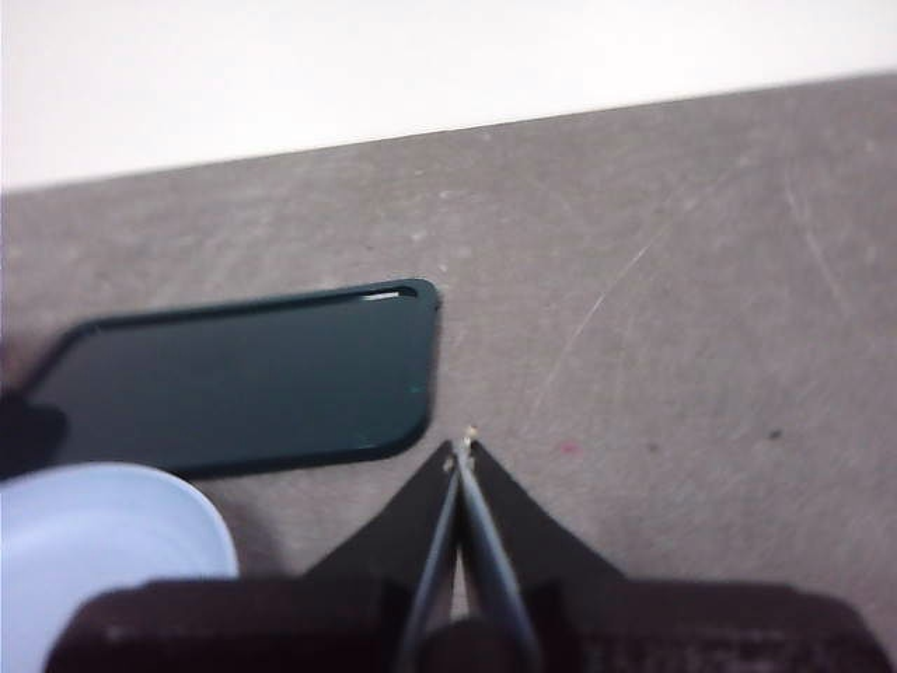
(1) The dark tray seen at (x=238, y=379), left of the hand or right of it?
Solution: Left
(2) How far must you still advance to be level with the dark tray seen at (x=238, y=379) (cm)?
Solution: Roughly 22.4 cm
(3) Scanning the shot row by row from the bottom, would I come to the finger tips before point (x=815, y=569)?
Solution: No
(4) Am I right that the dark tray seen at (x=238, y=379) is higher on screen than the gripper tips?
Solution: Yes
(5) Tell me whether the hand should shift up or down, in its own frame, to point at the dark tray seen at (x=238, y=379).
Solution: Down
